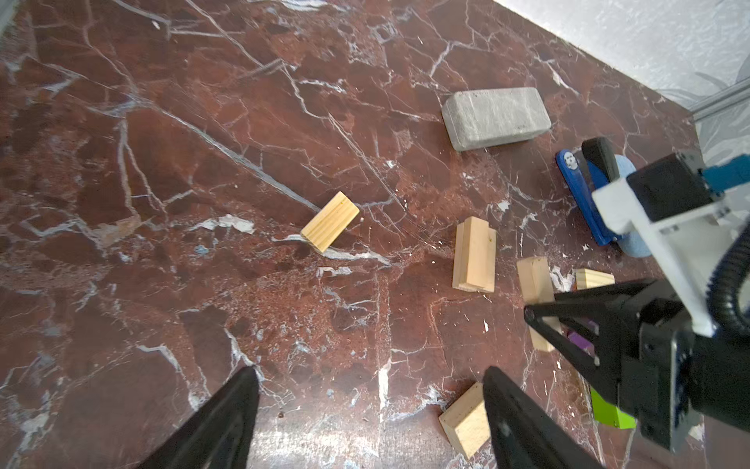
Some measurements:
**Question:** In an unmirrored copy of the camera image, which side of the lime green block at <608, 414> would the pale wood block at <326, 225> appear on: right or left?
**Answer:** left

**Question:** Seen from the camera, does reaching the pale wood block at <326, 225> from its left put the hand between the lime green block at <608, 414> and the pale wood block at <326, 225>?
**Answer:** no

